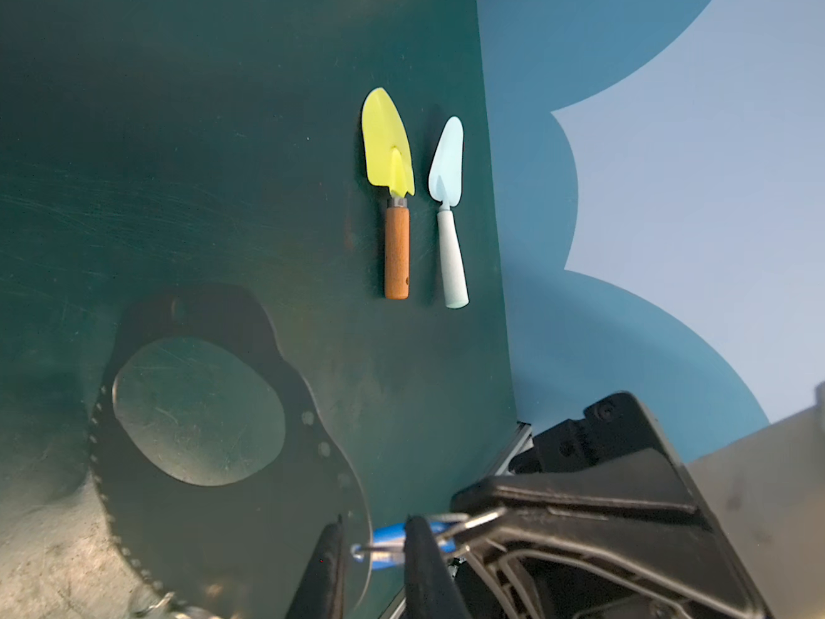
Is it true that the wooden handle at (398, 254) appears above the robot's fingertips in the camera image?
yes

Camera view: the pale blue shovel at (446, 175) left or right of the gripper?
right

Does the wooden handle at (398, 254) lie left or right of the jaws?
right

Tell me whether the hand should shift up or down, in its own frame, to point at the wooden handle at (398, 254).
down

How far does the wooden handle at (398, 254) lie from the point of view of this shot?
0.384 metres

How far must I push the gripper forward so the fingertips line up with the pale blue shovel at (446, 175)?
0.420 metres

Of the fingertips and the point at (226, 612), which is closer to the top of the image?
the fingertips

